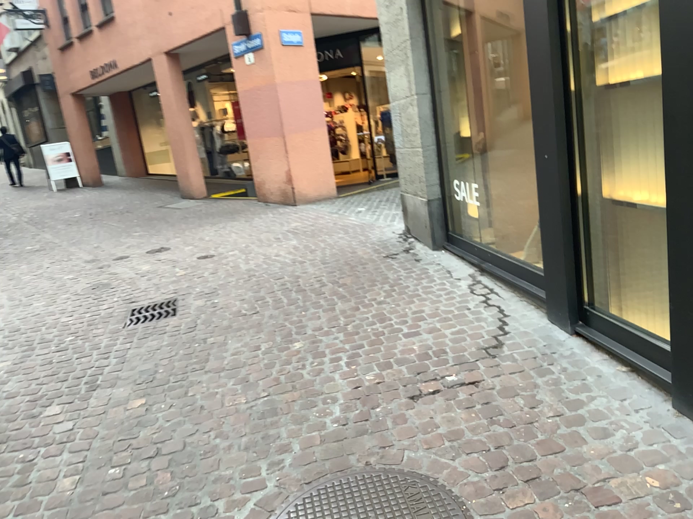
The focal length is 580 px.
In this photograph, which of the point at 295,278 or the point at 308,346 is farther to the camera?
the point at 295,278

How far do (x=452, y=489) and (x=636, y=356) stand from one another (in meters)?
1.13

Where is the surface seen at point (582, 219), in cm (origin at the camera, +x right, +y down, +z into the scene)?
(126, -21, 302)

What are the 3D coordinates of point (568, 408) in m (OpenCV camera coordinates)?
(0.95, 0.62, 2.41)

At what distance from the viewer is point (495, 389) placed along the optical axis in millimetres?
2660

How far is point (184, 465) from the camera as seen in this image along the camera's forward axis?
2.48 metres

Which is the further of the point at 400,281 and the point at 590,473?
the point at 400,281

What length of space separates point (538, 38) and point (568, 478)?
77.8 inches

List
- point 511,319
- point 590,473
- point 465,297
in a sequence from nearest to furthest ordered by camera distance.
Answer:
point 590,473
point 511,319
point 465,297

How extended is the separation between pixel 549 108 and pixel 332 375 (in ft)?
5.70

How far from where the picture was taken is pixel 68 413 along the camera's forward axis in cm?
307

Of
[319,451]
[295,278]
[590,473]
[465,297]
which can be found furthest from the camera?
[295,278]

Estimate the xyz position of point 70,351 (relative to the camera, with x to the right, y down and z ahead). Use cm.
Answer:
(-185, 63, 396)

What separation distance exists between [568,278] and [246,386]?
1.78m

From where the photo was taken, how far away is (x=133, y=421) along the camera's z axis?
2902mm

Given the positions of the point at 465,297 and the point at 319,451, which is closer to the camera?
the point at 319,451

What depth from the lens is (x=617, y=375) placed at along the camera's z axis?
8.46 ft

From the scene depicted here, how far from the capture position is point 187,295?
16.1ft

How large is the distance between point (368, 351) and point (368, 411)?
634mm

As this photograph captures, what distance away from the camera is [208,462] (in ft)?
8.11

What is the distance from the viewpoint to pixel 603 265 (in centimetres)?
306

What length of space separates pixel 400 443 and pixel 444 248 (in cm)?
280

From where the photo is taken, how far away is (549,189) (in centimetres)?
299
